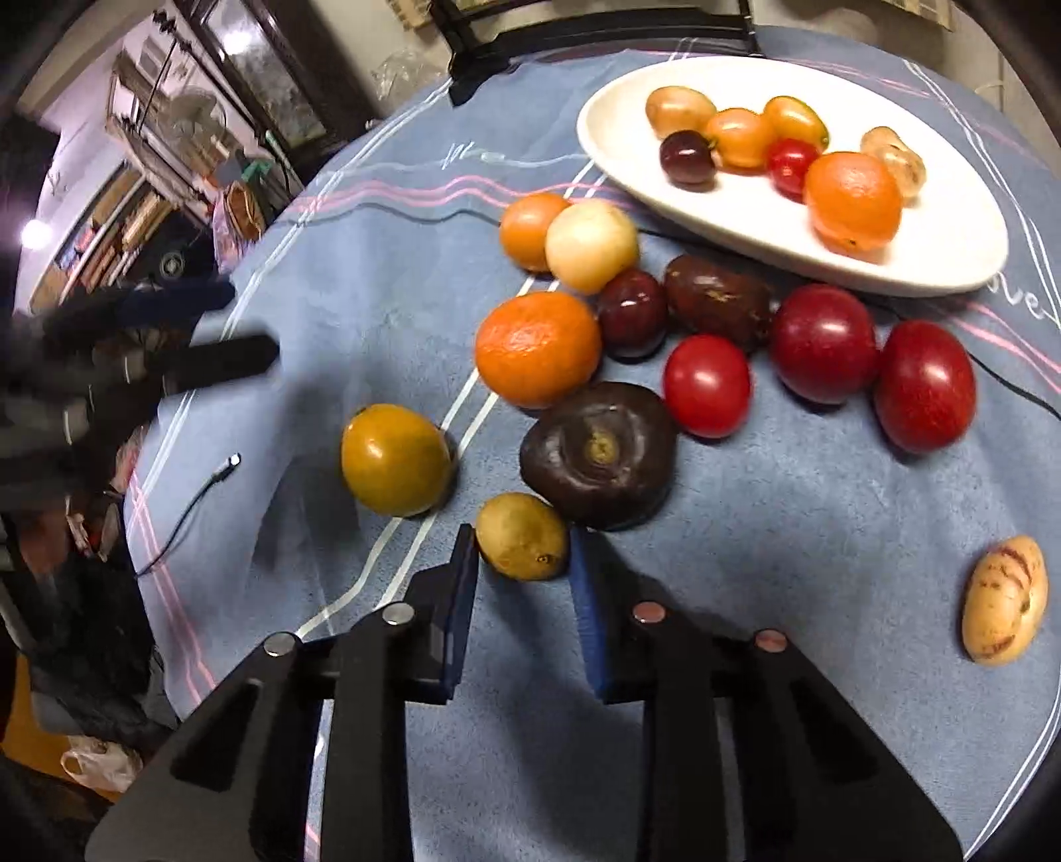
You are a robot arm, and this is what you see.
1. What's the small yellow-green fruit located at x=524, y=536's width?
Somewhere near 1.1 inches.
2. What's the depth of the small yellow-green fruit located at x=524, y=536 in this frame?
Depth: 4.3 inches.
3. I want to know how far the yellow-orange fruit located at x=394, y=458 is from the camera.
Depth: 5.0 inches.
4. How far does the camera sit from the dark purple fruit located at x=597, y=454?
The depth is 4.5 inches.
